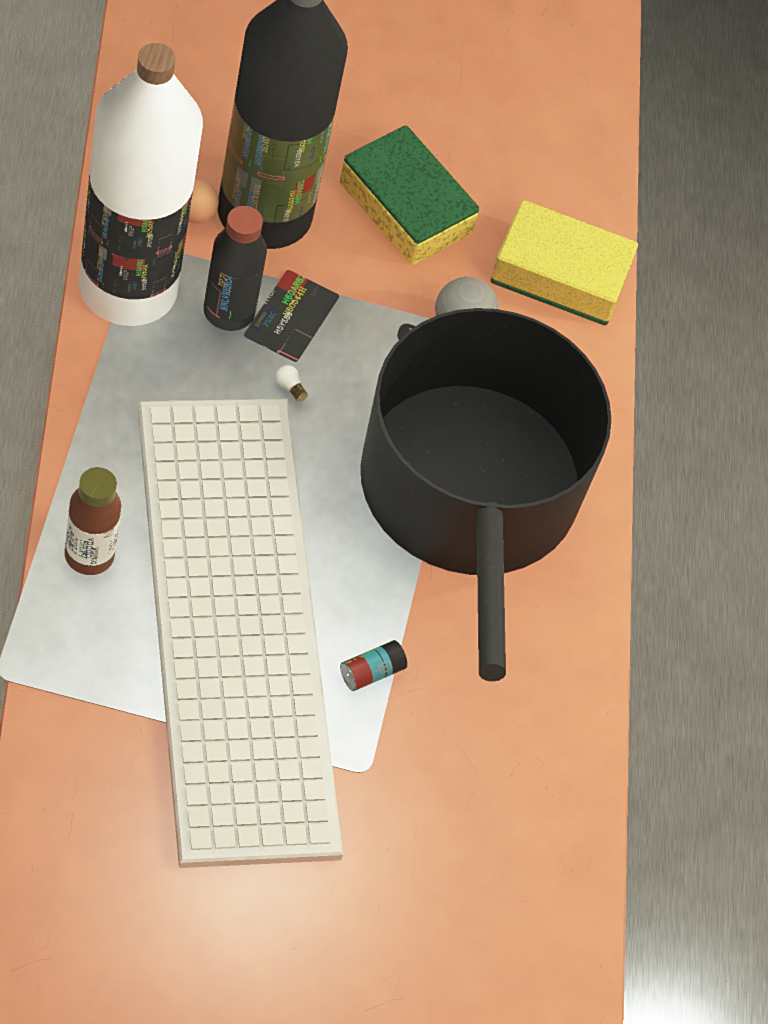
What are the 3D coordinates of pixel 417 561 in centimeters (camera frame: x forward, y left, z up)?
(249.8, -2.9, -4.2)

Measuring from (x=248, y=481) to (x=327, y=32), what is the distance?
383 mm

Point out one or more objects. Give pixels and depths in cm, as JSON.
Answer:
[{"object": "pot", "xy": [483, 443], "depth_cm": 256.6}]

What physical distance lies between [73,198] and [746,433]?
855 mm

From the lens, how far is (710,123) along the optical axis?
12.283 feet

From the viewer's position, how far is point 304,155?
2.541 meters

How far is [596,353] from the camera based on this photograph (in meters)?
2.641

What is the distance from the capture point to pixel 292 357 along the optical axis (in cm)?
258.7

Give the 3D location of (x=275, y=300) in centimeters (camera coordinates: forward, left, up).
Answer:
(261.7, 9.7, 18.9)

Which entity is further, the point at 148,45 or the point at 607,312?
the point at 607,312

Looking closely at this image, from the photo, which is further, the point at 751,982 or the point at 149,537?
the point at 751,982

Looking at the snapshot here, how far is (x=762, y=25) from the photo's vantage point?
12.615 ft

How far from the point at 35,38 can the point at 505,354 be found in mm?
1309

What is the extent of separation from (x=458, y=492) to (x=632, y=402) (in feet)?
0.642

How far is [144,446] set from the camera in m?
2.501

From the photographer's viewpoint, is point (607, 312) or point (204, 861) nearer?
point (204, 861)

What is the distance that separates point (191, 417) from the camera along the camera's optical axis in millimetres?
2520

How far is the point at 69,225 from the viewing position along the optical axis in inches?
138.29
